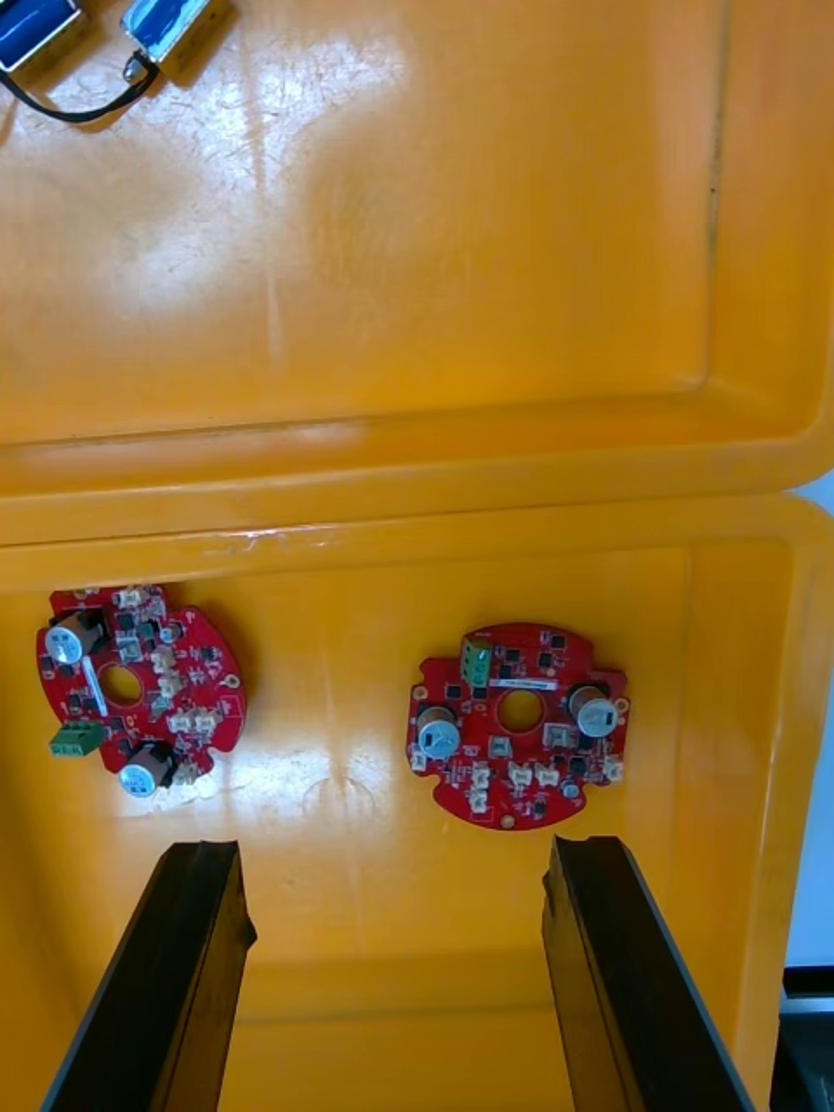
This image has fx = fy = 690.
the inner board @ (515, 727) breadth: 0.090 m.
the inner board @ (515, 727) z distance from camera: 0.286 m.
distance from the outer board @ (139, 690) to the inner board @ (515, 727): 0.157 m.
